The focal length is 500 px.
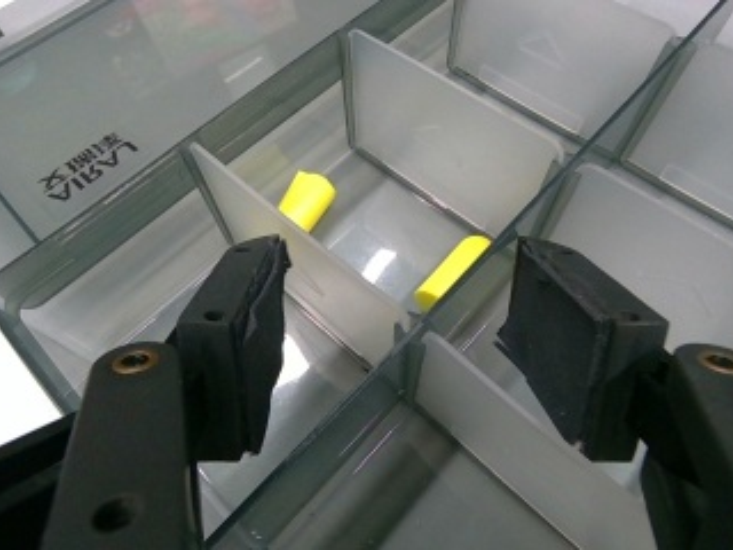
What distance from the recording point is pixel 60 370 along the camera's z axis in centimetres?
9.0

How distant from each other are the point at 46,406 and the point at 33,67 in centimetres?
13.4

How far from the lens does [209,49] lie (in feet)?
0.60

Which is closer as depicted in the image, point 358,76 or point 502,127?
point 502,127

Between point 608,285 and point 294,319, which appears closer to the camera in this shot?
point 608,285

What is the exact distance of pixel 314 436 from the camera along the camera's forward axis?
0.220 ft

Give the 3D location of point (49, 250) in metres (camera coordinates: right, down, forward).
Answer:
(-0.062, -0.005, 0.097)

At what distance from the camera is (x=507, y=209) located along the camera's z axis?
125 millimetres

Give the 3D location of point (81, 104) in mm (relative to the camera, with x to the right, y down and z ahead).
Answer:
(-100, -60, 172)

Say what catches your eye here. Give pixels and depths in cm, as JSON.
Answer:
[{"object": "divider wall", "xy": [314, 280], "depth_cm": 10.7}]

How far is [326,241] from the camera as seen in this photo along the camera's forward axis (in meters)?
0.14

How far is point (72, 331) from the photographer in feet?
0.43

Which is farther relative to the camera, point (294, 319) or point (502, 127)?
point (294, 319)

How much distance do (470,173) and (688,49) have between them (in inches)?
2.23

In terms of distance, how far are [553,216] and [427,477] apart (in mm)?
65

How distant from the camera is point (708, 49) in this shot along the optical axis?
113 mm

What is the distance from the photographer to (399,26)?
5.51 inches

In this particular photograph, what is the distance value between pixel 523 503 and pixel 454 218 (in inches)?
2.97
